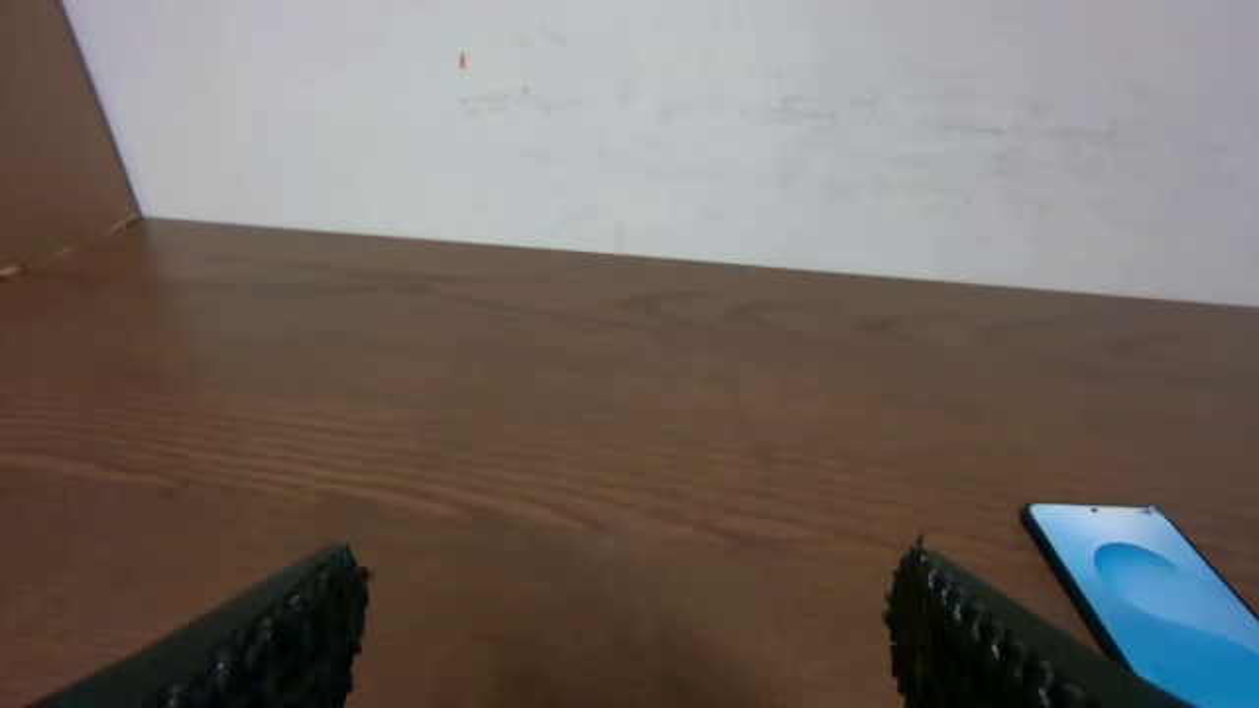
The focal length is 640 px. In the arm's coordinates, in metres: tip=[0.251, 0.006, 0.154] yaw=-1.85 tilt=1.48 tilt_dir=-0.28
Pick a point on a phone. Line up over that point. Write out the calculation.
Phone: pixel (1173, 626)
Spot straight below the gripper: below the picture
Error right in the picture ≈ 0.248 m
Error up in the picture ≈ 0.115 m
Picture right, in the arm's axes = (cos(yaw), sin(yaw)) = (cos(-1.85), sin(-1.85)) = (-0.276, -0.961)
Picture up, in the arm's axes = (-sin(yaw), cos(yaw)) = (0.961, -0.276)
Move = error right × picture right + error up × picture up = 0.248 × (-0.276, -0.961) + 0.115 × (0.961, -0.276) = (0.042, -0.270) m
New position = tip + move = (0.251, 0.006) + (0.042, -0.270) = (0.293, -0.264) m
Distance to move = √(0.042² + (-0.270)²) = 0.273 m
Lined up already (within 0.02 m)? 0.273 ≥ 0.02, so no
